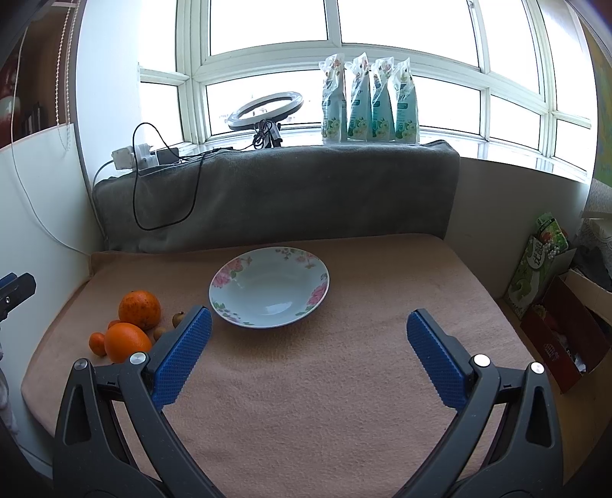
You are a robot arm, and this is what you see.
1. Let me know how far beyond the spot at pixel column 336, row 104 the spot at pixel column 178, row 135 sits along the viewing direction. In mm, please.
Approx. 458 millimetres.
2. Let me know the depth of the spot at pixel column 329, row 162. In mm, please.
Approx. 384 millimetres.
3. At what distance from the camera does the spot at pixel column 186, row 114 appear? In mm, please.
Approx. 935 millimetres.
4. Quick one: depth of the spot at pixel column 138, row 332? In mm, please.
Approx. 230 millimetres.
5. Relative to the camera, is the spot at pixel column 479, row 191 nearer than the spot at pixel column 439, row 135?
Yes.
6. Tell me how far it is between the spot at pixel column 138, row 332 and the spot at pixel column 336, row 104. In mm, please.
Approx. 582 millimetres.
